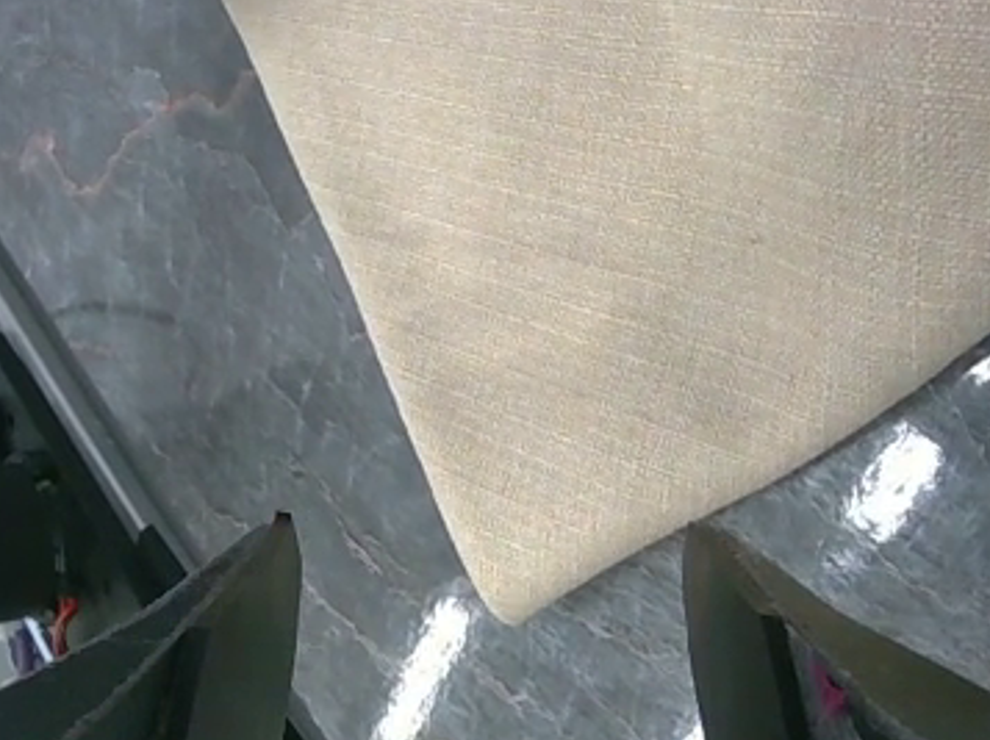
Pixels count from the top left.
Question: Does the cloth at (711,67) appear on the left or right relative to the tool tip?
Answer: To center on the cloth at (711,67), the arm must translate right.

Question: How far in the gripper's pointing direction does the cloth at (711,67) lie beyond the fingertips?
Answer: Moving straight along its axis, the tool tip reaches the level of the cloth at (711,67) after 8.9 cm.

